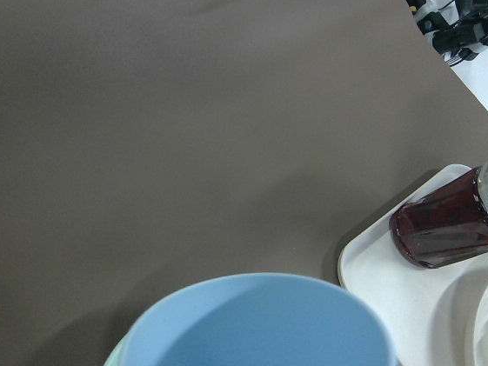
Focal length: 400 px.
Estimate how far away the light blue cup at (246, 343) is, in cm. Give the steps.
Actual span ≈ 10.7 cm
Opposite edges: (124, 343), (391, 343)
Span in the image = 391 - 124 = 267 px
Distance from the camera = focal length * actual span / span in the image = 400 * 10.7 / 267 = 16.0 cm
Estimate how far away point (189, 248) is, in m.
0.327
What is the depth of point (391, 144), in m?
0.433
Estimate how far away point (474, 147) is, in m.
0.469
